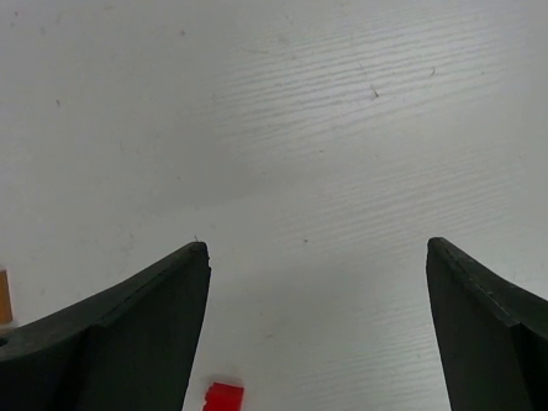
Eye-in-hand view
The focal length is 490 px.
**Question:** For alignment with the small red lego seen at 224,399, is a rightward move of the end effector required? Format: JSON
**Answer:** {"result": false}

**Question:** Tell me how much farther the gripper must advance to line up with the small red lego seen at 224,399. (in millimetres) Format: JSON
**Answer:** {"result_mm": 9}

